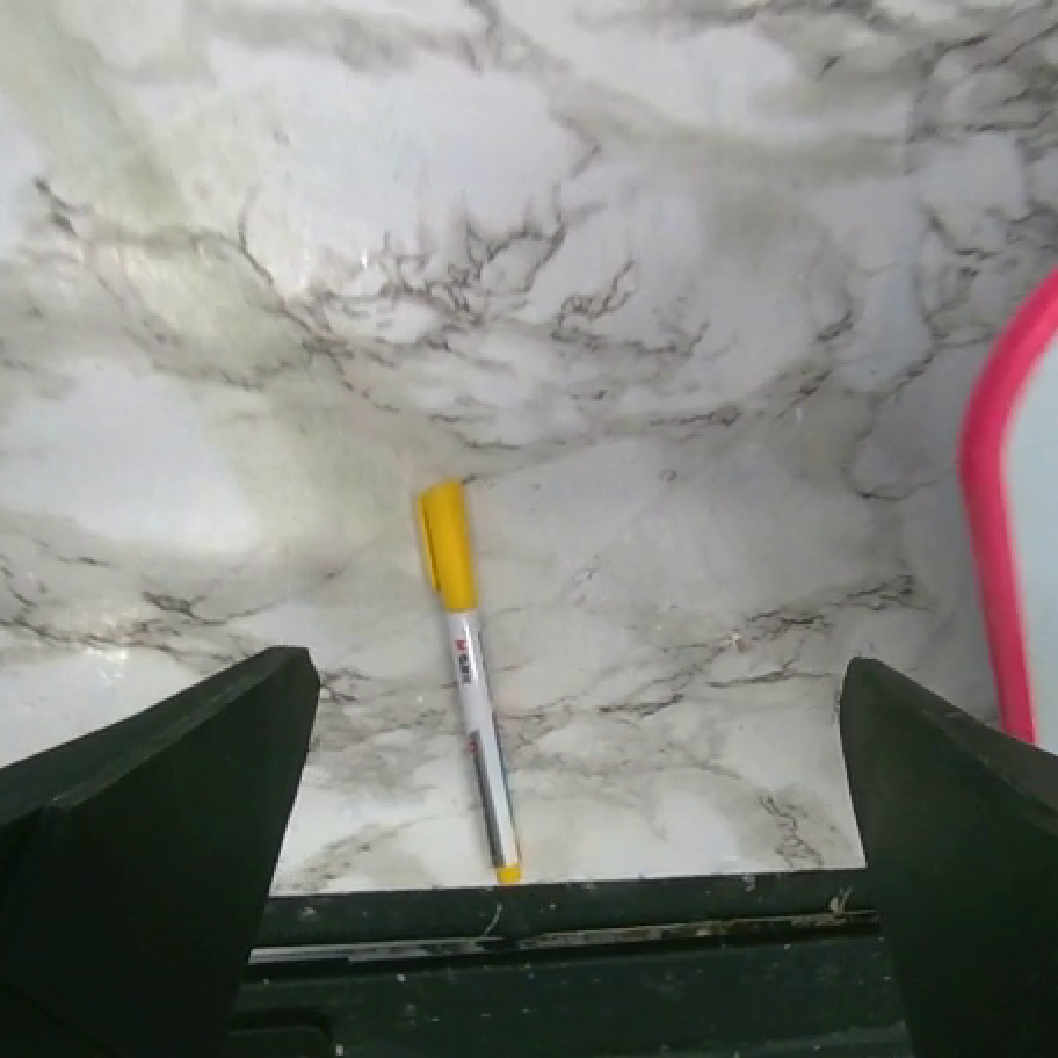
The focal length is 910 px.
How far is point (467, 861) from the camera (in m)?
0.320
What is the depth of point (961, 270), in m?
0.317
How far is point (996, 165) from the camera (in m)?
0.313
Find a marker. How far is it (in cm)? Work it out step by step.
Position in the image: (441, 504)
Edges: (437, 485), (499, 881)
Apparent span = sqrt((499 - 437)**2 + (881 - 485)**2) = 401 px
Real span ~ 13.9 cm
Depth = focal length * real span / apparent span = 910 * 13.9 / 401 = 31.5 cm
